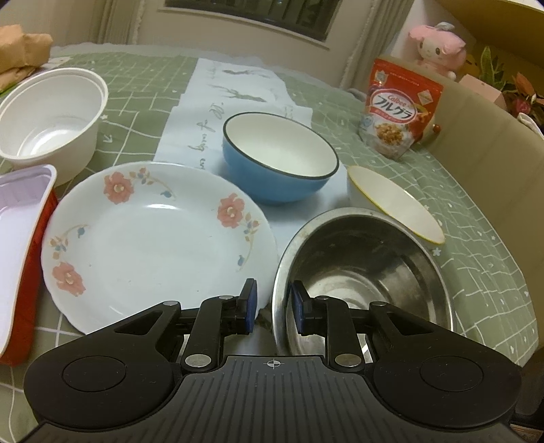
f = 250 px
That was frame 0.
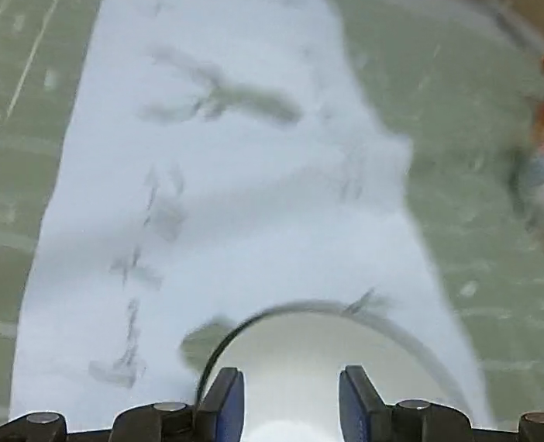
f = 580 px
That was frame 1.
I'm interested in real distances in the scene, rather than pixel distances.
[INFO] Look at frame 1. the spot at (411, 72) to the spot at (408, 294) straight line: 40.4 cm.
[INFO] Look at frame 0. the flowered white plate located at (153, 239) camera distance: 20.4 cm.
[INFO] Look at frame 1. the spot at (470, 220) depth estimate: 52.7 cm.
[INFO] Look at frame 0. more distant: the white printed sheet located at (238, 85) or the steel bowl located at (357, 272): The white printed sheet.
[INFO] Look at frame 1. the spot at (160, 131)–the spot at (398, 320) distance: 23.0 cm.
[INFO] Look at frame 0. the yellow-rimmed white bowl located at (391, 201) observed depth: 33.1 cm.
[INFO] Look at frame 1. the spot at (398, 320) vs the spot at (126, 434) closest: The spot at (126, 434).
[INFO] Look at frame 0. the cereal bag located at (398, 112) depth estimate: 55.8 cm.
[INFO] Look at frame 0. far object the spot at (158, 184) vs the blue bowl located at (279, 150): The blue bowl located at (279, 150).
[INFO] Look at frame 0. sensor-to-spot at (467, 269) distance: 32.5 cm.
